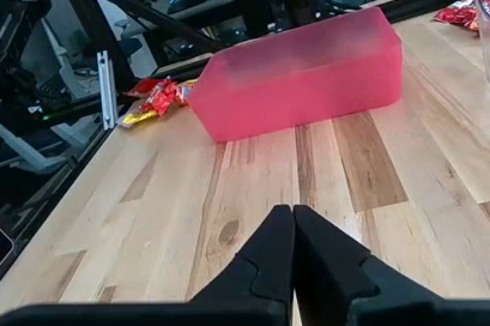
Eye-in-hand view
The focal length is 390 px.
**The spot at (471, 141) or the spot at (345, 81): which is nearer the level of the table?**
It's the spot at (471, 141).

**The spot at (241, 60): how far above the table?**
It's 0.044 meters up.

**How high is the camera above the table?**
It's 0.225 meters up.

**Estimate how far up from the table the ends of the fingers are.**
I'd estimate 0.151 meters.

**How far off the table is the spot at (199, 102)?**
Its height is 0.061 meters.

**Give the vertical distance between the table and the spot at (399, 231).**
It's 0.000 meters up.

